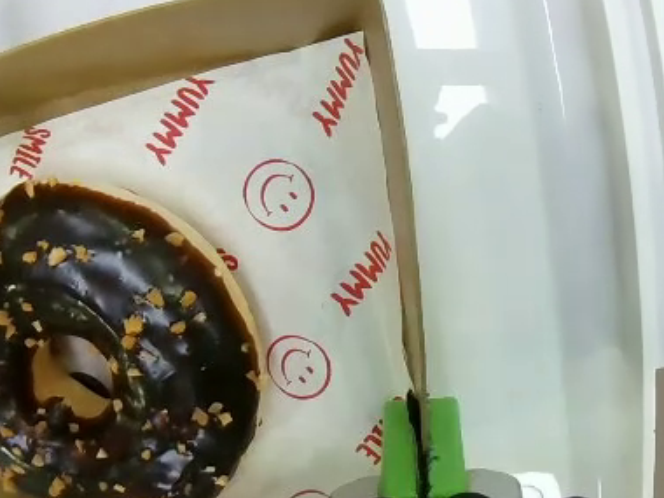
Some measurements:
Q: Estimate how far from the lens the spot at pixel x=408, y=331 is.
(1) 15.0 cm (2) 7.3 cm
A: (1) 15.0 cm
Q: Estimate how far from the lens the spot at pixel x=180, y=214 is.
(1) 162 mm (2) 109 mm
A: (1) 162 mm
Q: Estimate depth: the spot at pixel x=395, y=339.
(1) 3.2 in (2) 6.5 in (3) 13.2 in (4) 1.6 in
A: (2) 6.5 in
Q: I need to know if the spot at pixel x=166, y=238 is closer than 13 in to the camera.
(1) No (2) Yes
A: (2) Yes
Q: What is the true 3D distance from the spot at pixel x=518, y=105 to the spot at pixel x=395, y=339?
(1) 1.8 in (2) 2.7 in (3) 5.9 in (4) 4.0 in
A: (2) 2.7 in
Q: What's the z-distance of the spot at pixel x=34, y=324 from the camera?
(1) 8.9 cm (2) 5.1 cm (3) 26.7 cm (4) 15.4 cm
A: (4) 15.4 cm
